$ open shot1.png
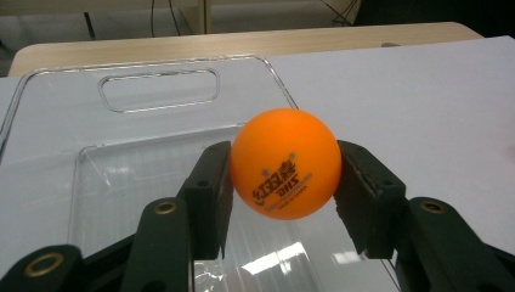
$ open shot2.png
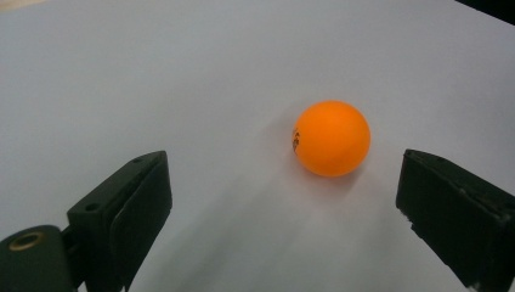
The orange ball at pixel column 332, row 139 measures 3.8 centimetres across.
